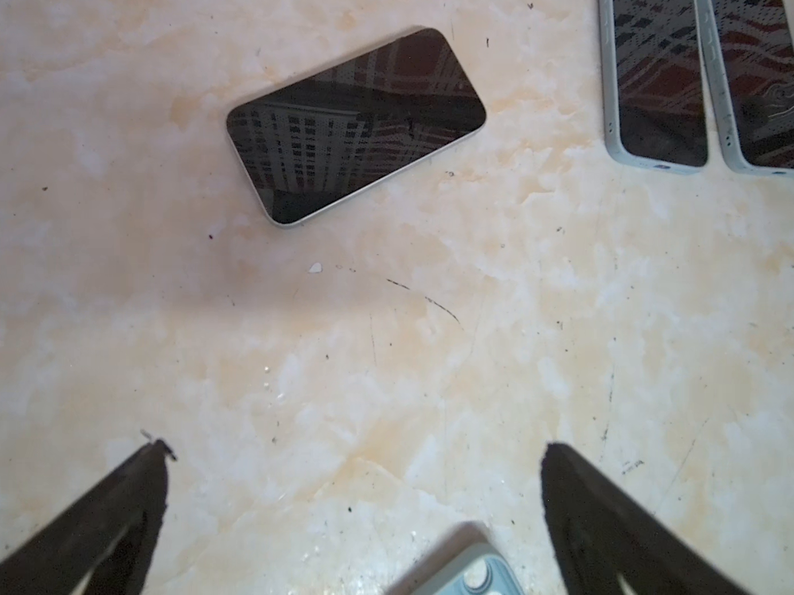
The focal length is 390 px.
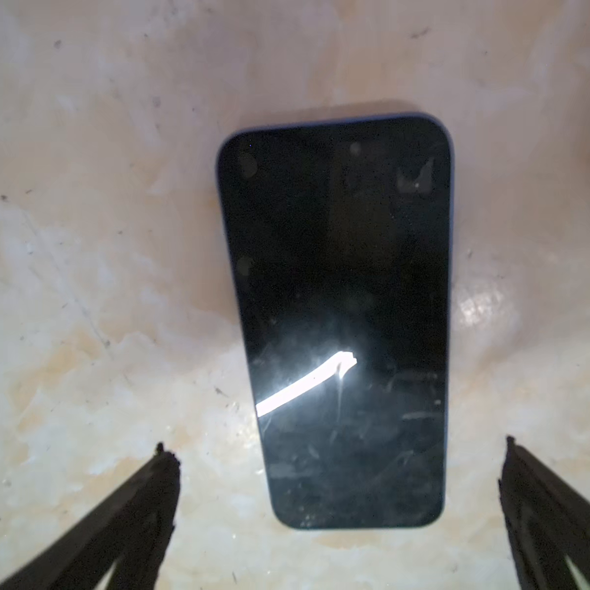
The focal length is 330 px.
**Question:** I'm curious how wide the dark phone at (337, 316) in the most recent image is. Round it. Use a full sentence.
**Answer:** A gripper closing on the dark phone at (337, 316) in the most recent image needs an opening of about 7 centimetres.

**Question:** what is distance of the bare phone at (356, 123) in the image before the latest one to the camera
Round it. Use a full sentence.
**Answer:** Seen from the camera, the bare phone at (356, 123) in the image before the latest one lies at a depth of 22 centimetres.

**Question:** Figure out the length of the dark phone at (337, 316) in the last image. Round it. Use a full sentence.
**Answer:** Along its longest axis, the dark phone at (337, 316) in the last image measures 15 centimetres.

